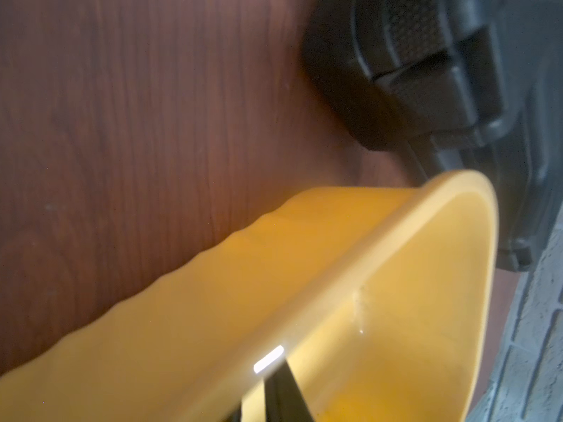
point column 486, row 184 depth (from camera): 0.08 m
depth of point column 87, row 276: 0.07 m
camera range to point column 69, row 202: 0.06 m
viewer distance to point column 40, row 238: 0.06 m
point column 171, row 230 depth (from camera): 0.08 m
